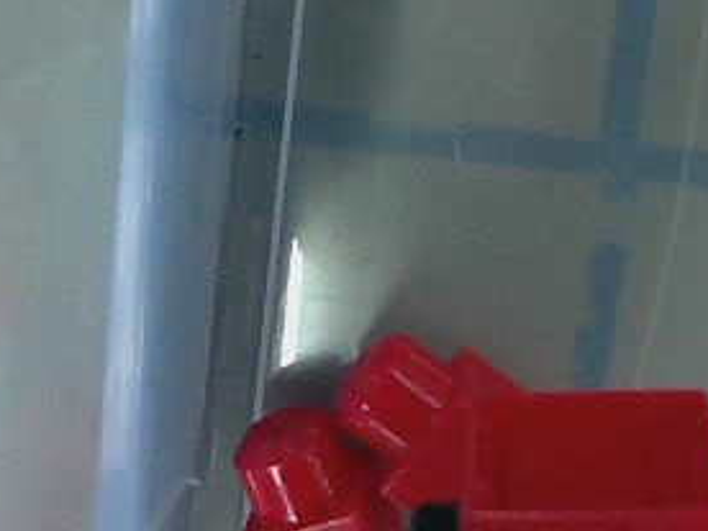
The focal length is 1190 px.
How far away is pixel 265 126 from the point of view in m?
0.293

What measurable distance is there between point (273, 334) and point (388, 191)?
0.160ft

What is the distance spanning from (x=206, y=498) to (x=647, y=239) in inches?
5.36

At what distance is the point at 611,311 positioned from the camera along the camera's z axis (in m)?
0.302

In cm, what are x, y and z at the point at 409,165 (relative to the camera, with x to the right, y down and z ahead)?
(1.4, -2.5, 29.3)

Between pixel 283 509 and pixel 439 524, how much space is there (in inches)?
5.62

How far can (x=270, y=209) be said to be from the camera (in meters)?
0.301

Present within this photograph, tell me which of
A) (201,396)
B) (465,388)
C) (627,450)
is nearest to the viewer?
(627,450)

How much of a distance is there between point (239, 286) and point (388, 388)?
51 millimetres

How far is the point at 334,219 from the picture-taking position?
300 mm

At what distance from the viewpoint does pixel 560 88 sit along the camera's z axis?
28.3 centimetres

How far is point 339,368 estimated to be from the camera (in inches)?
12.38

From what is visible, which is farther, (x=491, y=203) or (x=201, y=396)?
(x=201, y=396)

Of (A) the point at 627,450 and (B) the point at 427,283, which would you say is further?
(B) the point at 427,283

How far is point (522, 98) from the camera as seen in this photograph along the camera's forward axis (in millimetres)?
285

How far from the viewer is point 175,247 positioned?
0.934 feet

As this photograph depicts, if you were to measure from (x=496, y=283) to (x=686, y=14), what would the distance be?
3.25 inches

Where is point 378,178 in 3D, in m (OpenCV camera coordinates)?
(0.006, -0.022, 0.295)

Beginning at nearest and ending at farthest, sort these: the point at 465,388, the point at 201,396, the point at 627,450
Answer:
the point at 627,450
the point at 465,388
the point at 201,396

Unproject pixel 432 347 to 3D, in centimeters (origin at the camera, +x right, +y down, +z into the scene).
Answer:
(2.0, 2.1, 31.0)

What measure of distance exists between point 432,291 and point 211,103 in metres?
0.073

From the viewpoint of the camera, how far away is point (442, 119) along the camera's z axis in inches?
11.35
